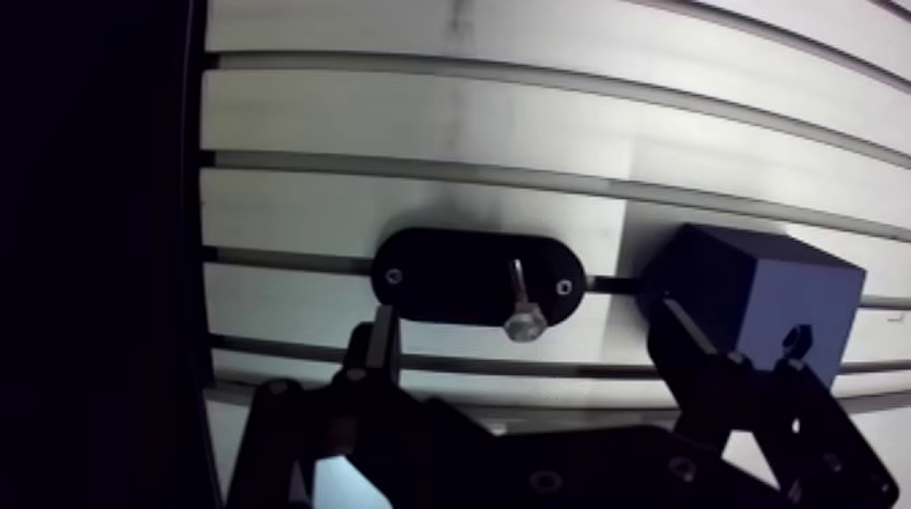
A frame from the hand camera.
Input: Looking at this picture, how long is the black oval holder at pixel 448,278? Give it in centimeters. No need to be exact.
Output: 10 centimeters or so.
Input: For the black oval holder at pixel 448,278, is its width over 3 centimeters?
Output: yes
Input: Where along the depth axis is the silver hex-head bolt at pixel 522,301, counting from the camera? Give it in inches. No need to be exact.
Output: Its depth is about 9 inches.
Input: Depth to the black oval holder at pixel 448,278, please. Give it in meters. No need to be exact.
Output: The black oval holder at pixel 448,278 sits about 0.24 meters away.
